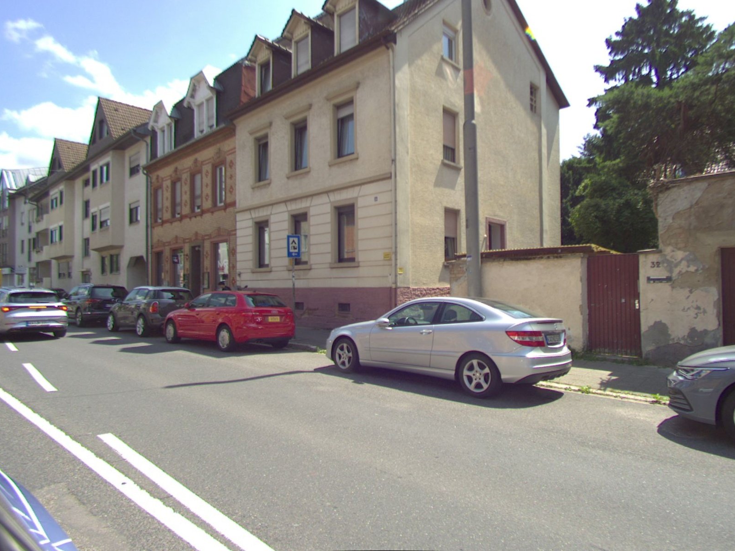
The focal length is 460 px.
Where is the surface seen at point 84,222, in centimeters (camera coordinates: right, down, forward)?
(-2109, -390, 3523)

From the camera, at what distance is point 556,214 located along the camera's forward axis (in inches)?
851

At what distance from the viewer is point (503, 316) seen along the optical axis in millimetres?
6288

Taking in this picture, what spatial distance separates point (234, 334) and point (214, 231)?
10.9m

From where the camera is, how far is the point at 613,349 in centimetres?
897

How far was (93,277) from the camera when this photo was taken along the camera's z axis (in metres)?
32.8

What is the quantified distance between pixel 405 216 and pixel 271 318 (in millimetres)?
4812

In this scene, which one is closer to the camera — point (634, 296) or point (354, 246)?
point (634, 296)

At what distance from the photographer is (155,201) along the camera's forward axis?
25260mm

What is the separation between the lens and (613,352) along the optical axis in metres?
8.98

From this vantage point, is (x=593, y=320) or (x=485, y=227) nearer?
(x=593, y=320)

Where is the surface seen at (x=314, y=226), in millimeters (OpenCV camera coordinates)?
(-1741, -1592, 15383)

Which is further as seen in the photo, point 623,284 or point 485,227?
point 485,227

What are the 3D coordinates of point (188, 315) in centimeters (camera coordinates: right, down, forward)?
(-456, 99, 1194)

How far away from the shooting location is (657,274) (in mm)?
8159

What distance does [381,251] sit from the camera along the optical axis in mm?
13209

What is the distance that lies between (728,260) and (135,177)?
93.0 ft

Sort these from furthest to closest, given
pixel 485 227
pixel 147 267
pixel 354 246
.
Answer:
1. pixel 147 267
2. pixel 485 227
3. pixel 354 246

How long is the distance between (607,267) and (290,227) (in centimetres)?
1071

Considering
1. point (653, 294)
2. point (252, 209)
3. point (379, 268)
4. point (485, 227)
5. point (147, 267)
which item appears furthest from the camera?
point (147, 267)

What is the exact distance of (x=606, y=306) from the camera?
9068 mm

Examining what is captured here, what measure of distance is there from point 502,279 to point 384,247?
12.7ft

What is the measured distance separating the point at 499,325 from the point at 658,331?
402 centimetres
